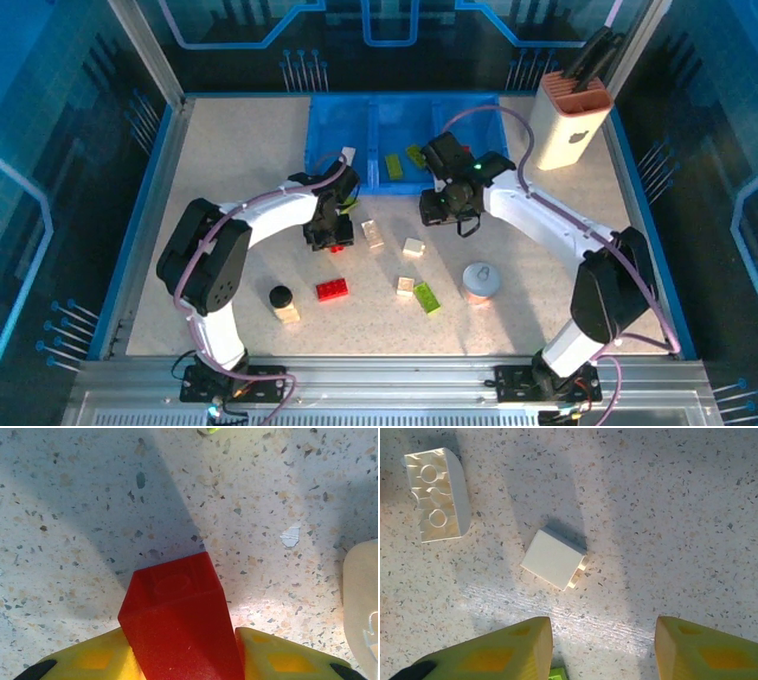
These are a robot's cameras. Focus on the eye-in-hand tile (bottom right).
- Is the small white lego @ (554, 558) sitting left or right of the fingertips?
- Left
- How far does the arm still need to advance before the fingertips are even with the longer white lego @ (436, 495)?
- 122 mm
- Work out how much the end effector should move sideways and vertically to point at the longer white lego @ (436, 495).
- 118 mm left; 1 mm up
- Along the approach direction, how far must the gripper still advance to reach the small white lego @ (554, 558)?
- 105 mm
